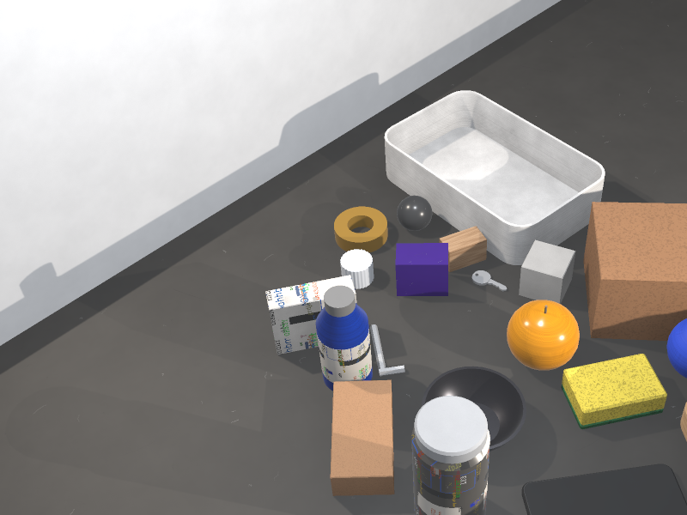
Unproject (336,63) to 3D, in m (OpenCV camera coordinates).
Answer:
(-0.010, -0.274, 1.329)

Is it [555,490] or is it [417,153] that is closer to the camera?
[555,490]

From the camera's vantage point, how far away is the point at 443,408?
0.782 metres

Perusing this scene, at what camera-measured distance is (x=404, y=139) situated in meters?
1.223

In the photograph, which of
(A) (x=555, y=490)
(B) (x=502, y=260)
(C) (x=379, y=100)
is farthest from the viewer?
(C) (x=379, y=100)

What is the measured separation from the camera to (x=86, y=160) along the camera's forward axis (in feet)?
3.645

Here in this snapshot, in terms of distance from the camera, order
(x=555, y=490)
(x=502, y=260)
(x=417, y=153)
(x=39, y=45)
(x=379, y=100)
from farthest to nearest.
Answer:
1. (x=379, y=100)
2. (x=417, y=153)
3. (x=502, y=260)
4. (x=39, y=45)
5. (x=555, y=490)

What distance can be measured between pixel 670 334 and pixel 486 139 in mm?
413

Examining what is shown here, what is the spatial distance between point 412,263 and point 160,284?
0.303 meters

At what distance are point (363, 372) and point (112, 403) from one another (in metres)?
0.267

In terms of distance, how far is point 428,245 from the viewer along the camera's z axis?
1050mm

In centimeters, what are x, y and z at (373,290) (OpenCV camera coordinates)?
(3.4, 3.8, 107.6)

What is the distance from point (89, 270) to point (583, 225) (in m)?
0.618

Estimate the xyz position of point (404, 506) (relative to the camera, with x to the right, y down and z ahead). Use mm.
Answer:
(56, 232, 874)

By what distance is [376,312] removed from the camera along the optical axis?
1.051m

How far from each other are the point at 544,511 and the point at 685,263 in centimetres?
29.2

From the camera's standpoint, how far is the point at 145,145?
3.811 feet

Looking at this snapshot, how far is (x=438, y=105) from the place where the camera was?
1.230 metres

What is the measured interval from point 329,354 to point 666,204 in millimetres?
400

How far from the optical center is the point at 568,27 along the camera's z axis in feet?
4.750

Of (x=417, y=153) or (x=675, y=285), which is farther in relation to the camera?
(x=417, y=153)

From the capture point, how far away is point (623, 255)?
0.960 metres

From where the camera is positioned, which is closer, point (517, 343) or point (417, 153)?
point (517, 343)
